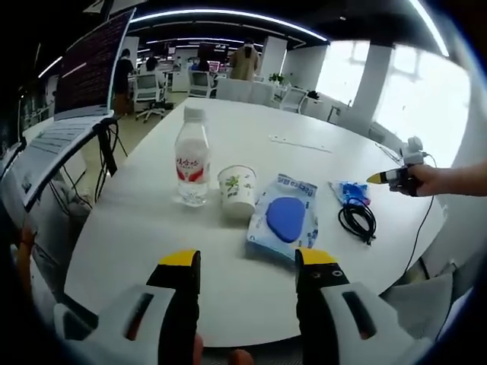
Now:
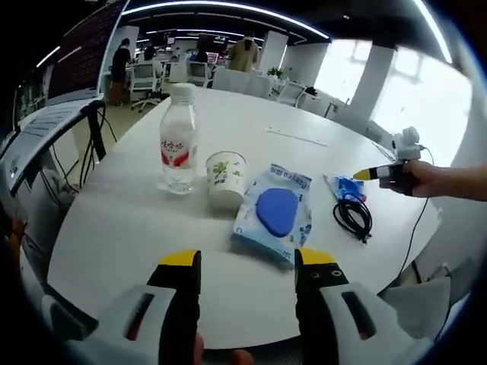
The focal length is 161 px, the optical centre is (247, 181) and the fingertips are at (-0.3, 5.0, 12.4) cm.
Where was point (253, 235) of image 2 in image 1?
[265, 242]
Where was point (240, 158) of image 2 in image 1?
[250, 171]
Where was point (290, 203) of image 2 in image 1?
[297, 210]
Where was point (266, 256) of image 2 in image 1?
[277, 261]
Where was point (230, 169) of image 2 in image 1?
[241, 183]
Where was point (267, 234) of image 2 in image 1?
[278, 240]
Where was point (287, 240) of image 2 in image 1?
[295, 245]
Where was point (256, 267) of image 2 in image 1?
[267, 271]
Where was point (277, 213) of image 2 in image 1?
[286, 220]
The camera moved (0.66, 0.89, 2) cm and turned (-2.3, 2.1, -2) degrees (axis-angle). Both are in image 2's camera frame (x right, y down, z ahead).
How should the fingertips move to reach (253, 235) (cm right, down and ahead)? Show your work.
Match in image 1: (265, 242)
Lens distortion: small
Without the rotation = (265, 242) rotated by (2.3, -2.1, 2) degrees = (257, 235)
Shift in x = 257 - 253 = 4 px, too small to triangulate
Estimated depth: about 21.7 cm
Right of the camera: about 0.7 cm
Down from the camera: about 7.6 cm
From the fingertips = (right, down, depth) - fingertips = (0.7, 7.6, 21.7) - (-0.3, 5.0, 12.4) = (1.0, 2.6, 9.3) cm
If I closed now, would that point be between the fingertips? no
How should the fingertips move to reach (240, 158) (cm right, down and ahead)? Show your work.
Match in image 1: (250, 171)
Lens distortion: small
Without the rotation = (250, 171) rotated by (2.3, -2.1, 2) degrees = (245, 165)
Shift in y = 165 - 158 = 7 px, too small to triangulate
Estimated depth: about 27.0 cm
Right of the camera = (x - centre x) * depth / focal length = (240 - 247) * 27.0 / 161 = -1.2 cm
Down from the camera = (y - centre y) * depth / focal length = (158 - 181) * 27.0 / 161 = -3.9 cm
From the fingertips = (right, down, depth) - fingertips = (-1.2, -3.9, 27.0) - (-0.3, 5.0, 12.4) = (-0.9, -8.9, 14.6) cm
If I closed now, would that point be between the fingertips? no
